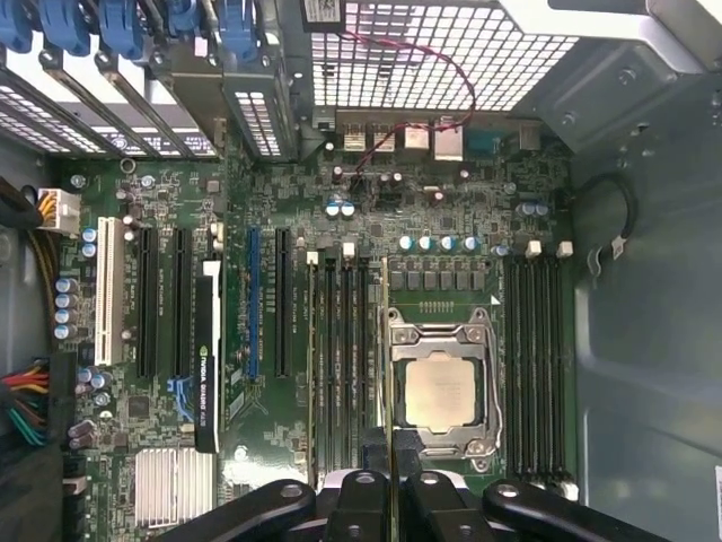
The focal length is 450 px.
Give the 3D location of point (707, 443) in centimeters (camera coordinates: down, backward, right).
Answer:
(7.1, -18.8, 14.9)

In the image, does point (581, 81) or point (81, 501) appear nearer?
point (581, 81)

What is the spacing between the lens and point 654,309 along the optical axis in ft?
0.729

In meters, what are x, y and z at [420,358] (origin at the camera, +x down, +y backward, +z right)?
(0.050, -0.275, 0.038)

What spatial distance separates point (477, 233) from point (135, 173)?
0.217 m

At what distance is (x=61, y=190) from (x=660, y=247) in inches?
12.59

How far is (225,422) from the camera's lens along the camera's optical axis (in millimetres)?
204

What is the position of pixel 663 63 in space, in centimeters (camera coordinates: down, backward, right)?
(-7.7, -15.9, 10.9)

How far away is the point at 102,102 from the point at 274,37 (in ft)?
0.286

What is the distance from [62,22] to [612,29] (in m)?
0.193

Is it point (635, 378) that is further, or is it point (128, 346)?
point (128, 346)

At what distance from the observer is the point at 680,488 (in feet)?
0.667

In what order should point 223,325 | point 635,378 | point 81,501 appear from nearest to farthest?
1. point 223,325
2. point 635,378
3. point 81,501

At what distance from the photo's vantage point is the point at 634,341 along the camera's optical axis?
23.8 centimetres

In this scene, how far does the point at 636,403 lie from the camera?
234 mm

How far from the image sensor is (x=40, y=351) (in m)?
0.253

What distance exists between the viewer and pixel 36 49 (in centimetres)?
16.7

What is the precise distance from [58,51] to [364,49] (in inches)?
4.65

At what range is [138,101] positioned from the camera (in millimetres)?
196

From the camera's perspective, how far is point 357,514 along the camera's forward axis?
9.6 centimetres

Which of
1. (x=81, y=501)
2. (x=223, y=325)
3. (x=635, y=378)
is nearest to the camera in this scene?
(x=223, y=325)

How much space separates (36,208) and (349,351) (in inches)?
7.50
